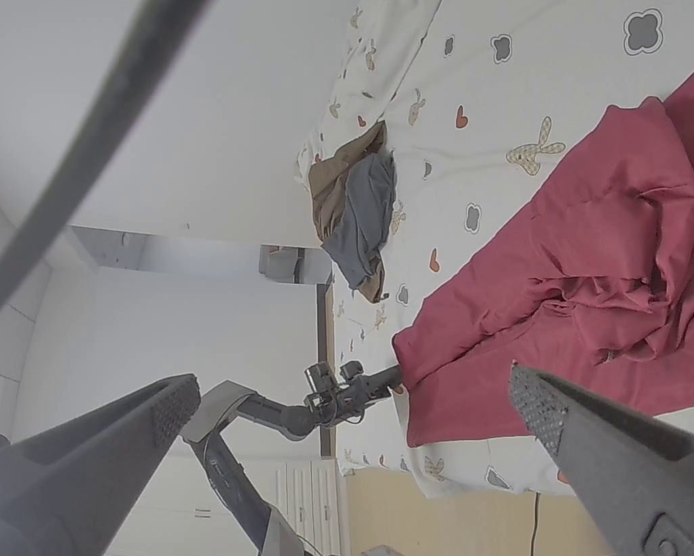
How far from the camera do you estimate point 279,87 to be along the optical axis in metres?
1.368

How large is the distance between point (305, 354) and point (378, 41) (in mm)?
2850

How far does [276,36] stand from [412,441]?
1.385m

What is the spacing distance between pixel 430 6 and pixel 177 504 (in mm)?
3151

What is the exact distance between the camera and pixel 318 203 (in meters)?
0.994

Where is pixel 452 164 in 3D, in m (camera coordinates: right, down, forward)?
(0.180, -0.188, 0.559)

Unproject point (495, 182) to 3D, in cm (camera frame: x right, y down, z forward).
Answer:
(20.4, -12.5, 44.2)

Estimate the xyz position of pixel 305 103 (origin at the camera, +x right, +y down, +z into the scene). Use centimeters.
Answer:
(-19.6, -78.1, 145.7)

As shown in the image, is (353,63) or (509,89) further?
(353,63)

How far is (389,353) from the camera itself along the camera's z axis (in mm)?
826

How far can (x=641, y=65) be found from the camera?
0.209 m

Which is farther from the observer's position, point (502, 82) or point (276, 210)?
point (276, 210)

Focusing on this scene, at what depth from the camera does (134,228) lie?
2429 mm

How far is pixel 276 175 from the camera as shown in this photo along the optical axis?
1922mm

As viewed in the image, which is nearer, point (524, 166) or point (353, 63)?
point (524, 166)

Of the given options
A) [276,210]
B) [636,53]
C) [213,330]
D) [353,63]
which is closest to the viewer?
[636,53]

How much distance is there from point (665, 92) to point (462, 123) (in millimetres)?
355

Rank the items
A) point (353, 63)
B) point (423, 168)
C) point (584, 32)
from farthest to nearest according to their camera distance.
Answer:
point (353, 63) → point (423, 168) → point (584, 32)

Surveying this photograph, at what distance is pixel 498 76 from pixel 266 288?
3.268m

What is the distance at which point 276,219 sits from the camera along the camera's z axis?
2.348 m

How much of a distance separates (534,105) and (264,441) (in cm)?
296.6

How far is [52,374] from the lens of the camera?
2.637m

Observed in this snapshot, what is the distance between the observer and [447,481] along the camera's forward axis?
0.553 metres
